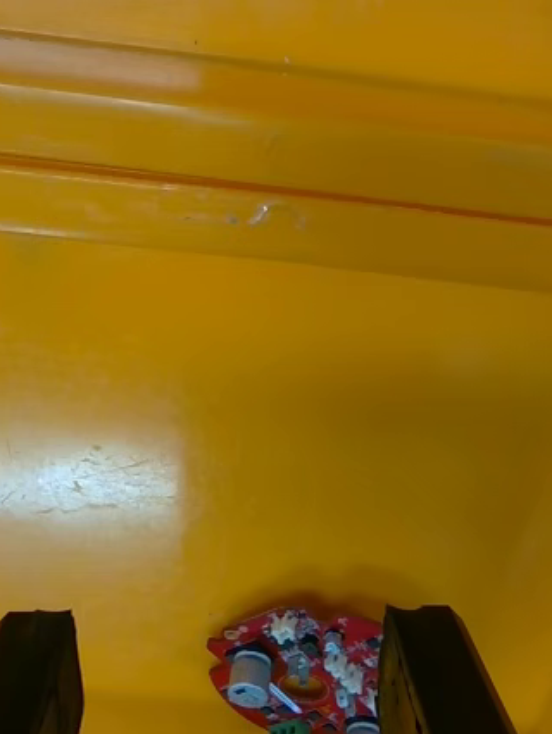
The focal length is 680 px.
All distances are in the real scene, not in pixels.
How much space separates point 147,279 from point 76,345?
34 millimetres

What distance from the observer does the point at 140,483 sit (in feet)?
0.82

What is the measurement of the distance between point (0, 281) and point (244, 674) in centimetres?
17.6

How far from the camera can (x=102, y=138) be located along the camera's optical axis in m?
0.13

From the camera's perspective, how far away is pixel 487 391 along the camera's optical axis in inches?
9.34

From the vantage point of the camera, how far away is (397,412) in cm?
24.0

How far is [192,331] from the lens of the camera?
0.22 metres

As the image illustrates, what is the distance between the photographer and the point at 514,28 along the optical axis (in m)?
0.18

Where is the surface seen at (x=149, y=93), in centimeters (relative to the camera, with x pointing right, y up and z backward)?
(-2.6, 5.6, -13.4)

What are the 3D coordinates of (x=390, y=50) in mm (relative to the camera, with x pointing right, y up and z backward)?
(32, 89, -185)

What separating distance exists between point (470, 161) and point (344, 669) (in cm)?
21.2

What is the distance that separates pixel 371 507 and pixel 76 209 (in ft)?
0.55

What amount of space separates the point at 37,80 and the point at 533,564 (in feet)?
0.81

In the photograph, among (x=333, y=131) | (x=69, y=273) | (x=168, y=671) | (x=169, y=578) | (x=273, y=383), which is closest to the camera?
(x=333, y=131)

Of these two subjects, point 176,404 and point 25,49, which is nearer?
point 25,49

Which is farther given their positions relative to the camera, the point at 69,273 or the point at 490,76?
the point at 69,273

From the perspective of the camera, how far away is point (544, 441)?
24.8 cm

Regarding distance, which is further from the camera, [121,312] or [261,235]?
[121,312]

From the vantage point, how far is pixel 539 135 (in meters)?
0.15

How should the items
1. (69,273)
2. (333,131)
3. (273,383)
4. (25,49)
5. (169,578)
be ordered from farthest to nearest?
(169,578) → (273,383) → (69,273) → (25,49) → (333,131)

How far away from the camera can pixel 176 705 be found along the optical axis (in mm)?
310

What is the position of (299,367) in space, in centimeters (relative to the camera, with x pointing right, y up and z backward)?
(0.8, 0.0, -23.0)

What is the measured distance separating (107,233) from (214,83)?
0.166 feet
